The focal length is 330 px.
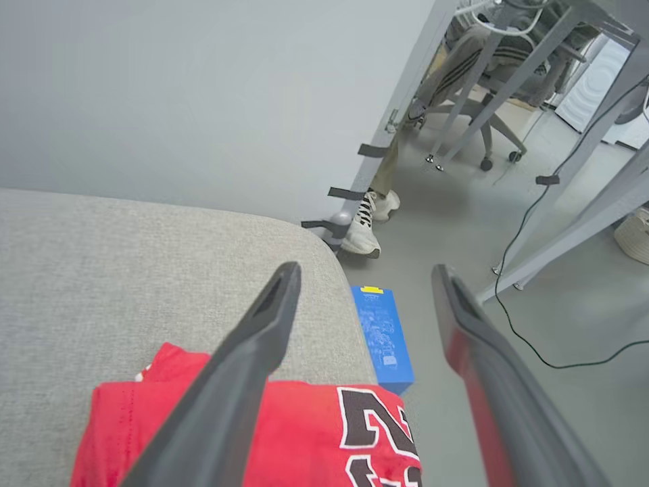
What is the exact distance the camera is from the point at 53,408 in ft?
0.676

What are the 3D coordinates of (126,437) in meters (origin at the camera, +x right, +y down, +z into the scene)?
(-0.106, 0.104, 0.183)

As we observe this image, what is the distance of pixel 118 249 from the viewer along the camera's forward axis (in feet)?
0.979

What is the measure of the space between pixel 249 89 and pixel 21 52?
0.794ft

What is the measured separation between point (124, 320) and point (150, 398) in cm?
8.0

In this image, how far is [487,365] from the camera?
67mm

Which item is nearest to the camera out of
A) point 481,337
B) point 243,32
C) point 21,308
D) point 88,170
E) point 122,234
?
point 481,337

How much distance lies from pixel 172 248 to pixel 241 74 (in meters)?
0.238

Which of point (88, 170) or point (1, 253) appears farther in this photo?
point (88, 170)

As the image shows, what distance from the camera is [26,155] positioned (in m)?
0.461

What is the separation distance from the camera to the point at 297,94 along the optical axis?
446 mm

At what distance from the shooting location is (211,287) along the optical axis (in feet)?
1.000

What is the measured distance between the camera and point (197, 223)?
0.358 m

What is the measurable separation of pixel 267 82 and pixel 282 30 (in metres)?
0.065

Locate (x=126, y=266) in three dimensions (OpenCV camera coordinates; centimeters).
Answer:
(-16.4, 1.9, 28.9)

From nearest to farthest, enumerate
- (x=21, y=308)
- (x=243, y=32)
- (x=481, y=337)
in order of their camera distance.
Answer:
1. (x=481, y=337)
2. (x=21, y=308)
3. (x=243, y=32)

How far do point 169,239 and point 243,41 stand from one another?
244 millimetres

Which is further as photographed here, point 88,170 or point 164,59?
point 88,170

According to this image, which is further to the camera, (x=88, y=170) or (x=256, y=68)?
(x=88, y=170)

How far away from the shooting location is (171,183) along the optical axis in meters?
0.527

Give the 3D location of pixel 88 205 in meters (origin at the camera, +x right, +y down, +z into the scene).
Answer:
(-0.221, -0.035, 0.327)

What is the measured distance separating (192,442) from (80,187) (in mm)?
573

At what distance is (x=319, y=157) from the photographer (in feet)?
1.748
